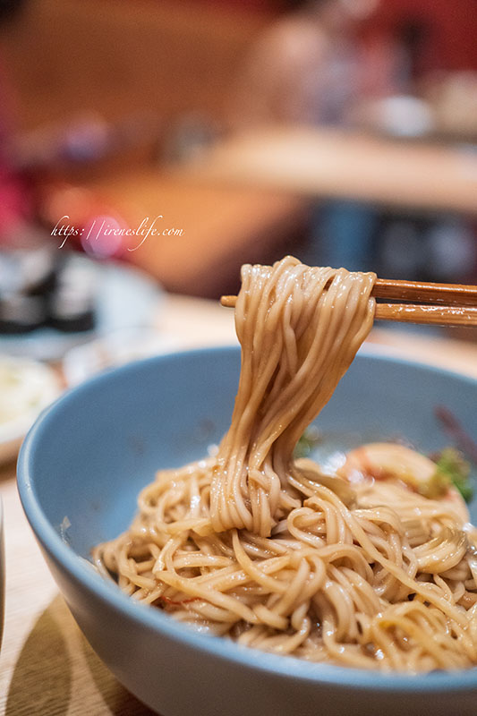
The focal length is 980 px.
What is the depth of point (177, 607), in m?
0.367
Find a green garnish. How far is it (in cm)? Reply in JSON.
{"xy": [455, 471], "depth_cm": 41.9}
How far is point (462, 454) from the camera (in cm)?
42.5
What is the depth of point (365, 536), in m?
0.374
